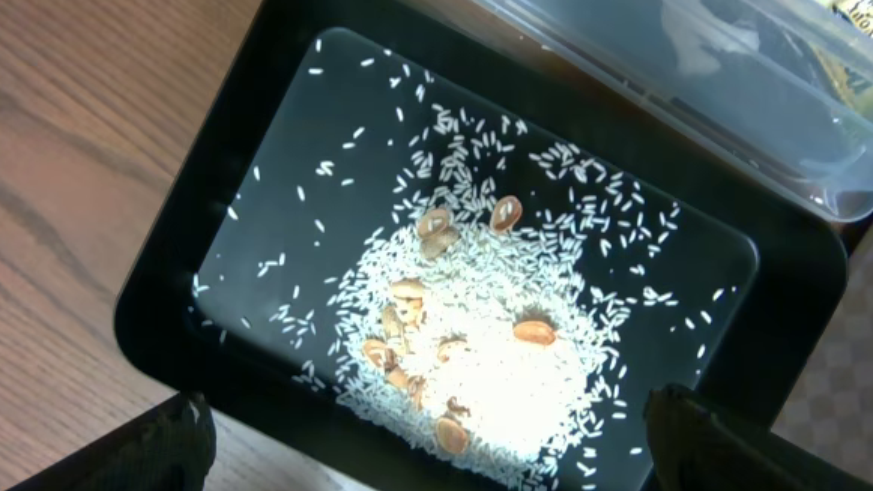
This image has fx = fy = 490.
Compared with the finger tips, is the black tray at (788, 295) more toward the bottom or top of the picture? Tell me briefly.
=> The black tray at (788, 295) is nearer the top of the picture than the finger tips.
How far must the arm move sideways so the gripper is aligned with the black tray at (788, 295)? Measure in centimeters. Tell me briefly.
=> Probably 16.8 centimetres to the right.
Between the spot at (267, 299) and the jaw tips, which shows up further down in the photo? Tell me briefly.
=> The jaw tips are further down in the photo.
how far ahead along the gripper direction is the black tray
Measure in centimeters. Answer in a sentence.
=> The black tray is 11.9 centimetres ahead.
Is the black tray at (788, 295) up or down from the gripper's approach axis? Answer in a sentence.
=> It's down.
